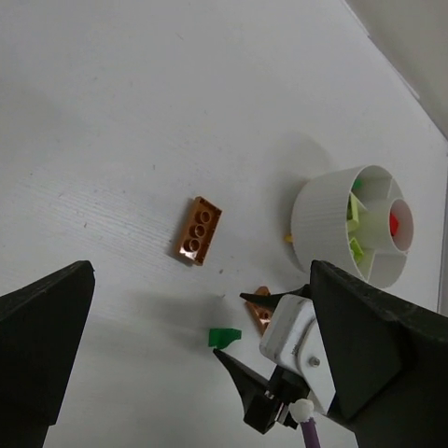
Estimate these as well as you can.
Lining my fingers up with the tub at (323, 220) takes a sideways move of 12.8 cm right.
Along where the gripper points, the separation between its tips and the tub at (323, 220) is 18.0 cm.
